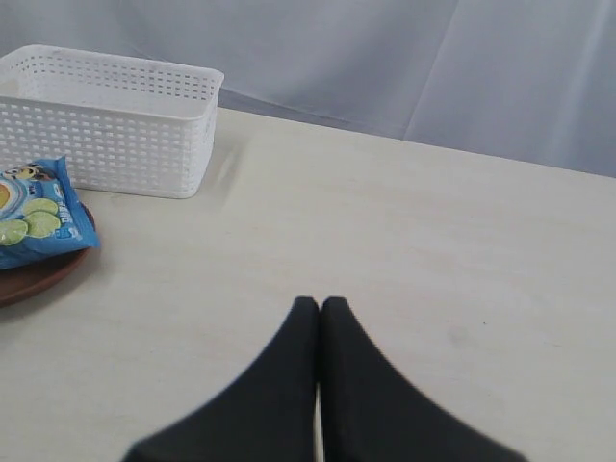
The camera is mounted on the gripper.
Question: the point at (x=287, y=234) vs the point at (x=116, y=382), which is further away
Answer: the point at (x=287, y=234)

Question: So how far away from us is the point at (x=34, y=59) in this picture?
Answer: 20.8 in

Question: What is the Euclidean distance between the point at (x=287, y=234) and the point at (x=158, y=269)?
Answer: 4.8 in

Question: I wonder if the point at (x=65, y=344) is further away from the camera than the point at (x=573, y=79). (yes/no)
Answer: no

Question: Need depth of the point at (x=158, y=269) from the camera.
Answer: 15.3 in

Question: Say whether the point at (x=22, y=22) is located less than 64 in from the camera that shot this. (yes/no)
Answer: yes

